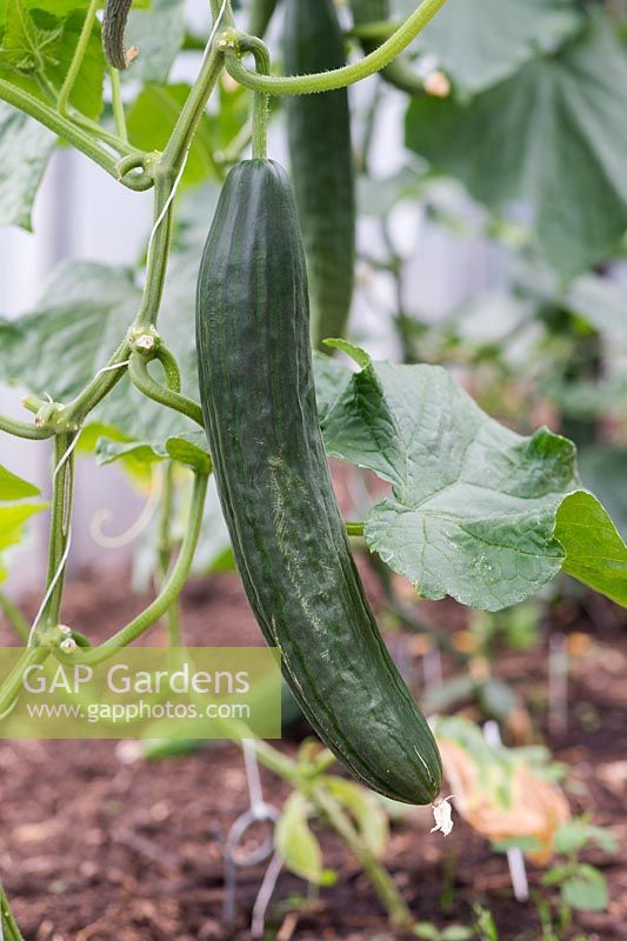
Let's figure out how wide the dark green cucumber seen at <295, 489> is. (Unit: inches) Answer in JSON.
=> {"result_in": 1.7}
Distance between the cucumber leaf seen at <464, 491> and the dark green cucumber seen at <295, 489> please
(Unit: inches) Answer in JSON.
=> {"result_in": 4.6}
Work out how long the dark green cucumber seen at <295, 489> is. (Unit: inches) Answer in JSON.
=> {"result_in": 9.9}
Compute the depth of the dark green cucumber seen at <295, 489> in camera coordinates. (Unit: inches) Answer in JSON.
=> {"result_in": 27.1}
